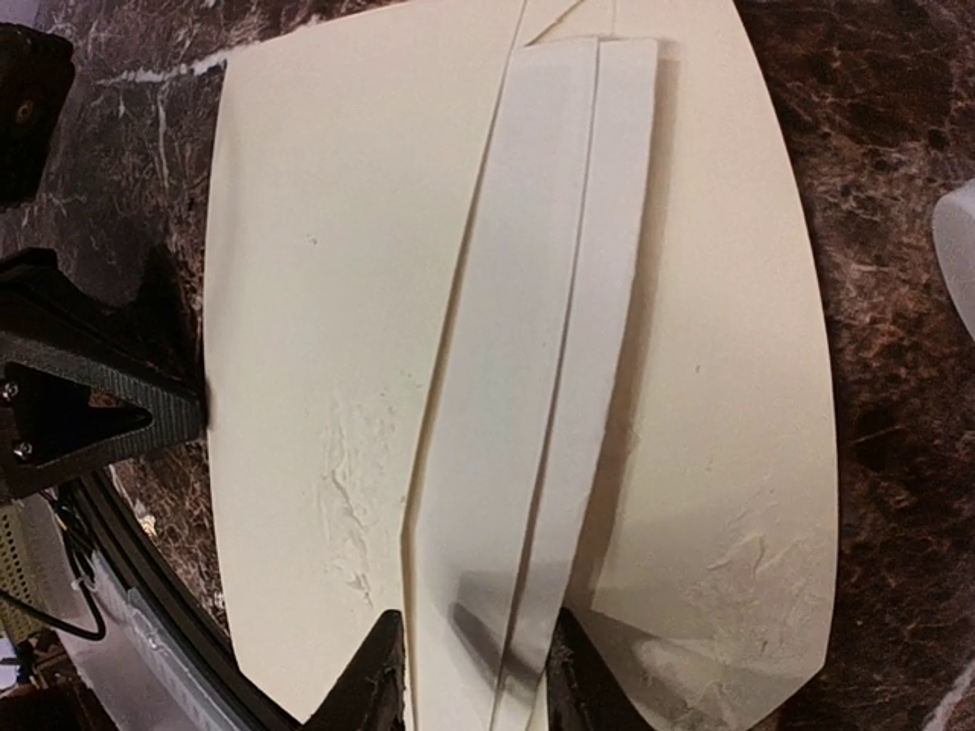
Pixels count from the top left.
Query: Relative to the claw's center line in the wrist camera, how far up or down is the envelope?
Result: up: 0.089 m
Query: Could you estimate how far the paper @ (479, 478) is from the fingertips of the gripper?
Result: 0.031 m
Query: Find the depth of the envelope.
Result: 0.100 m
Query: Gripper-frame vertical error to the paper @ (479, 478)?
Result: up: 0.027 m
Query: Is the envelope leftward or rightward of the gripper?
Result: left
